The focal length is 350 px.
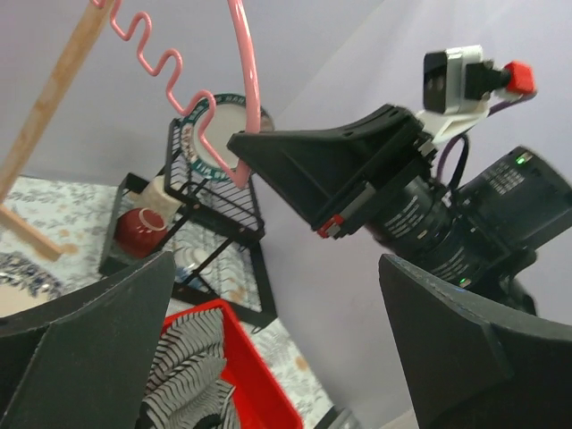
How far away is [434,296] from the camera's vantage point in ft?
0.313

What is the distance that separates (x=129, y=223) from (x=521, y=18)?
898mm

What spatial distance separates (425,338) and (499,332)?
1.40 inches

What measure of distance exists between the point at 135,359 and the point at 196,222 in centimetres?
85.6

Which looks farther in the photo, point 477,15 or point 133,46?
point 477,15

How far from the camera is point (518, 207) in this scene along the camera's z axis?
0.776 ft

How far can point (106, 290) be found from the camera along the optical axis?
0.097 m

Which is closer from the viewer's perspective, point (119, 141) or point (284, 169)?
point (284, 169)

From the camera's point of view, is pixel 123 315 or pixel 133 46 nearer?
pixel 123 315

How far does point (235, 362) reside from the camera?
2.285 feet

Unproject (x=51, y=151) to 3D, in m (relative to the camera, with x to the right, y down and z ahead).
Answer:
(-0.458, -0.133, 0.698)

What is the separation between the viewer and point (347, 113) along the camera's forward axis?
0.910 meters

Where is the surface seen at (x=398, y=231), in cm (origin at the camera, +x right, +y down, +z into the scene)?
(8.4, 0.9, 24.8)

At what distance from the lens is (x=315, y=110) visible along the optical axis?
37.83 inches

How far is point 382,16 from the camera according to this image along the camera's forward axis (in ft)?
2.844

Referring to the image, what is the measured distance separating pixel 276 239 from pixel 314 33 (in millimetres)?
546

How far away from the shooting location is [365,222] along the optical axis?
232 millimetres
